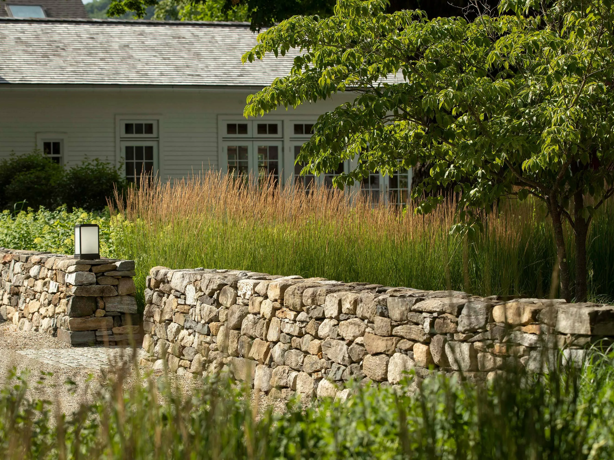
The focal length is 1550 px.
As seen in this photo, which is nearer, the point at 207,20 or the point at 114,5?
the point at 114,5

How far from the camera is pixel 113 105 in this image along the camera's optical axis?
95.6 feet

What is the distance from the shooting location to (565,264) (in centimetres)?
1136

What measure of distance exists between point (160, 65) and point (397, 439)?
82.9 ft

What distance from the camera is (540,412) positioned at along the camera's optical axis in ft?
16.5

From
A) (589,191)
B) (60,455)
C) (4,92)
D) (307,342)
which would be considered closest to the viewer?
(60,455)

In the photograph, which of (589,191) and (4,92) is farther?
(4,92)

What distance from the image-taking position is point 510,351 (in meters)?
6.89

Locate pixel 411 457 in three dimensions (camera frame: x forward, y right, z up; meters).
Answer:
(4.53, 0.30, -0.67)

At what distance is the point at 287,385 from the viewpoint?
978 cm

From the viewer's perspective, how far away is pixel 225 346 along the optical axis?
489 cm

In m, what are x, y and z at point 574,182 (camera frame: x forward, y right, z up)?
(11.37, 1.97, 0.35)

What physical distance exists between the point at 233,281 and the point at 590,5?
333 centimetres

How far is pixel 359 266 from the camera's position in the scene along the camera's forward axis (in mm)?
12343

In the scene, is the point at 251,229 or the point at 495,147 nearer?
the point at 495,147

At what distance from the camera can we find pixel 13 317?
17.0 m

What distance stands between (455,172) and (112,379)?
20.2ft

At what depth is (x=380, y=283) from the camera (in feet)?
39.7

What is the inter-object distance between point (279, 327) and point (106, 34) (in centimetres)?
2295

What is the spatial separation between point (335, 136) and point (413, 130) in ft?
4.69

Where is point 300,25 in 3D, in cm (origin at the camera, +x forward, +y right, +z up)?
(1149, -5, 152)

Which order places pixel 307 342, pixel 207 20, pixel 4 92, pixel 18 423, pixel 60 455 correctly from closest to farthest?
1. pixel 60 455
2. pixel 18 423
3. pixel 307 342
4. pixel 4 92
5. pixel 207 20

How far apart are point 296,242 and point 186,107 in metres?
17.0
